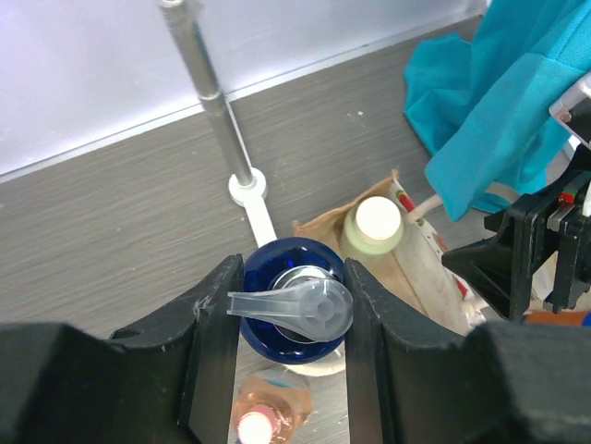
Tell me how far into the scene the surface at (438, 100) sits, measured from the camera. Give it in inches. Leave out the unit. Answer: 22.2
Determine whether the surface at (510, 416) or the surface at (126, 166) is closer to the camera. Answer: surface at (510, 416)
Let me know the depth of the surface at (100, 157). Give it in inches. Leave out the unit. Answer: 24.1
